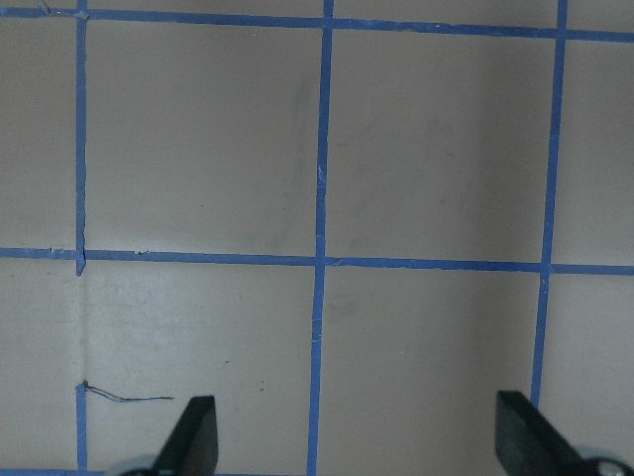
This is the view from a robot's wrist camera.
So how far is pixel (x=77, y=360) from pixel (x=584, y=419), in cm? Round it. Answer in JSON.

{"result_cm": 55}

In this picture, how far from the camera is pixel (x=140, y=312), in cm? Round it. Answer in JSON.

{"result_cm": 48}

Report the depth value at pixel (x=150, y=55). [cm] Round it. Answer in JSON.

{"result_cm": 45}

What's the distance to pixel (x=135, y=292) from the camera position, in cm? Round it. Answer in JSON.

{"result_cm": 48}

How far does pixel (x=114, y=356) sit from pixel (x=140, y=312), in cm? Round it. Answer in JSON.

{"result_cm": 5}

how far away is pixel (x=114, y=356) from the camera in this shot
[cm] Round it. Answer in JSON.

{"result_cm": 48}

